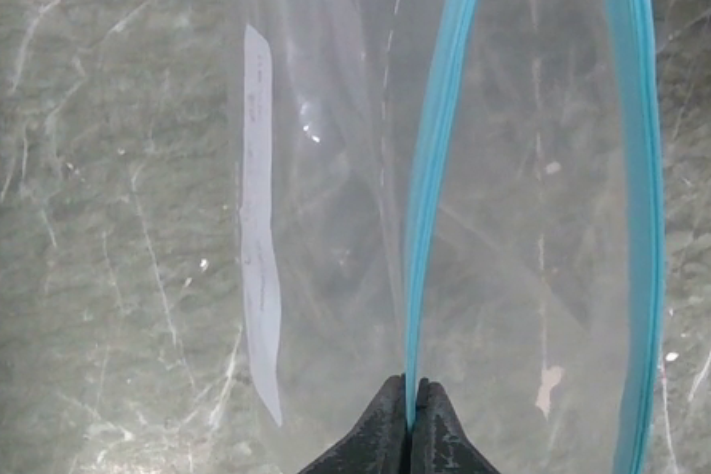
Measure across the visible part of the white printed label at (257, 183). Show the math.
Real size ~ 20.7 cm
Endpoints: (251, 27), (266, 405)
Apparent size = sqrt((266 - 251)**2 + (405 - 27)**2) = 378 px
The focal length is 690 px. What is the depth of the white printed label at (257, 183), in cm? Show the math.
Depth = focal length * real size / apparent size = 690 * 20.7 / 378 = 37.8 cm
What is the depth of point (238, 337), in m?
0.387
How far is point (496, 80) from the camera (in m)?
0.392
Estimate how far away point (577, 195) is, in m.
0.411
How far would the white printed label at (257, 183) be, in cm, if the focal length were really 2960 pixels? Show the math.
Depth = focal length * real size / apparent size = 2960 * 20.7 / 378 = 162.1 cm
